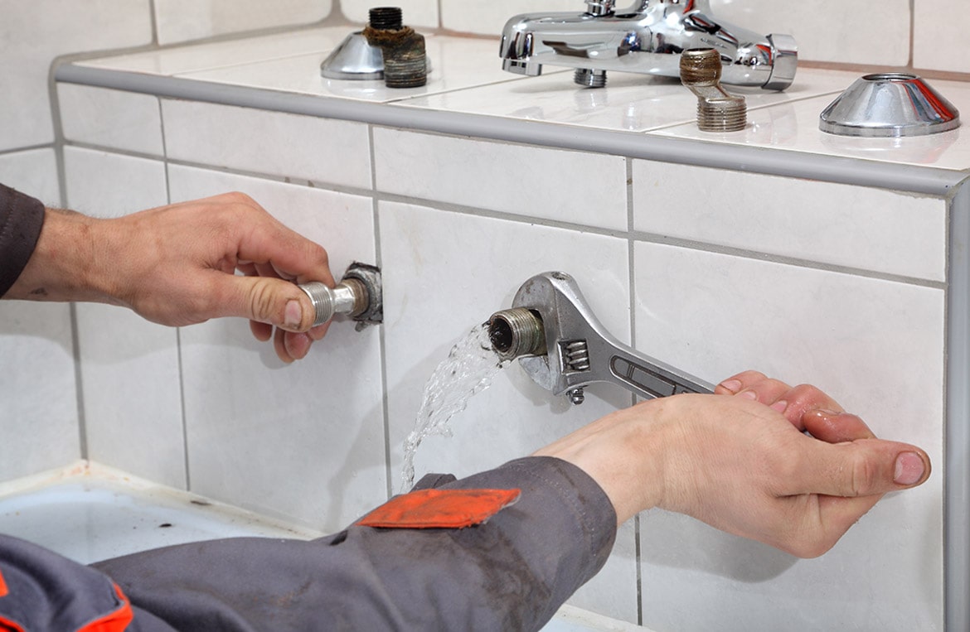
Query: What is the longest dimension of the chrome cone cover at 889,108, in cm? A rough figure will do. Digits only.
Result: 7
